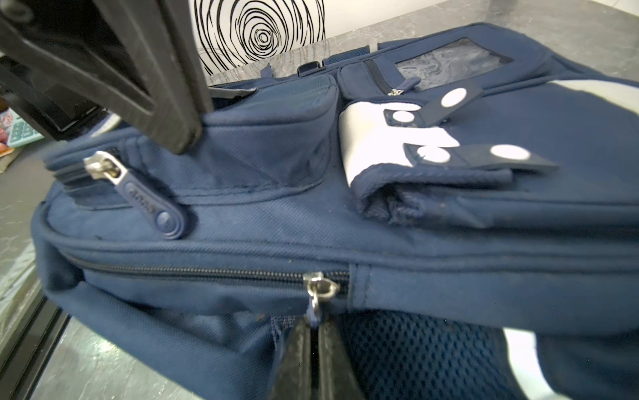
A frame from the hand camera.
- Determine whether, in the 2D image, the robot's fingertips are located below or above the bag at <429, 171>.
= below
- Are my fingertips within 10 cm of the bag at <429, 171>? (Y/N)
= Y
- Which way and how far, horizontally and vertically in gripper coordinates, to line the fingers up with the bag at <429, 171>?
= right 4.2 cm, then up 6.0 cm
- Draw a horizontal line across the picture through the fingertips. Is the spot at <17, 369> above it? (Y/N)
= N
